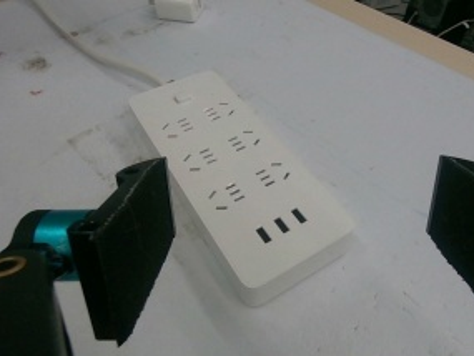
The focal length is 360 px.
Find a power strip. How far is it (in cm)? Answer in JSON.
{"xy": [276, 227], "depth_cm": 23.2}
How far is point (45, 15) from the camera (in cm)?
45.6
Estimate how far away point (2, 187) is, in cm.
28.8
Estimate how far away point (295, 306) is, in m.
0.232
